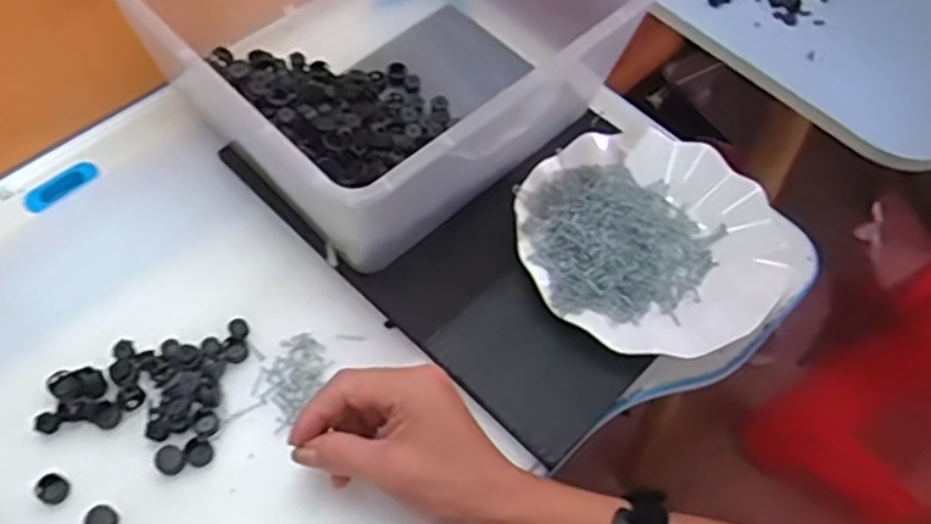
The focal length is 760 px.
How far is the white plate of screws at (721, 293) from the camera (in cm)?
54.1
